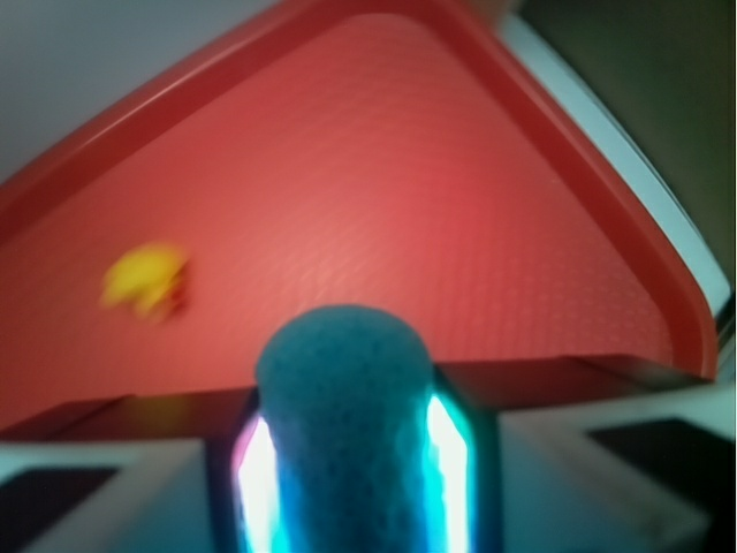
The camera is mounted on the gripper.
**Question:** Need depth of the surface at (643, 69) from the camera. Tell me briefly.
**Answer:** I'd estimate 7.2 in.

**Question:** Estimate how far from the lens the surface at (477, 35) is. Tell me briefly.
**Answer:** Its depth is about 7.8 in.

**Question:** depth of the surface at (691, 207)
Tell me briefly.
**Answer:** That's 8.3 in.

